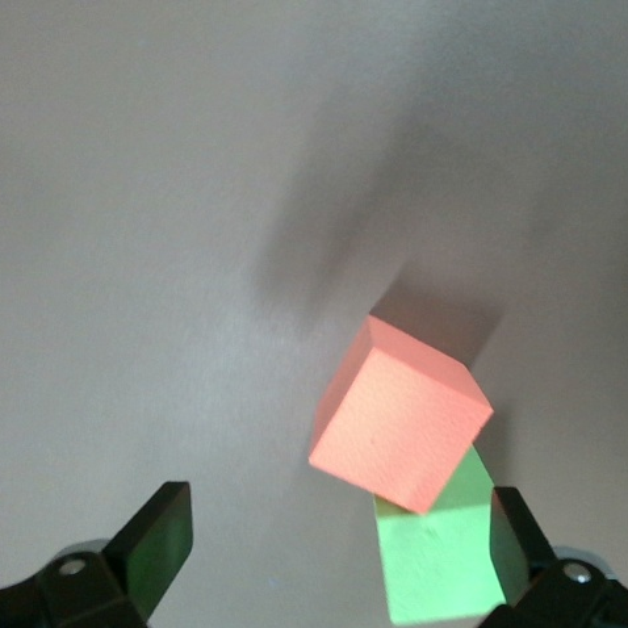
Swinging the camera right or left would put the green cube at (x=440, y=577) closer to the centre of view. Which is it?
right
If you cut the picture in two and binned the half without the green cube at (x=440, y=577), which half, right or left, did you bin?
left
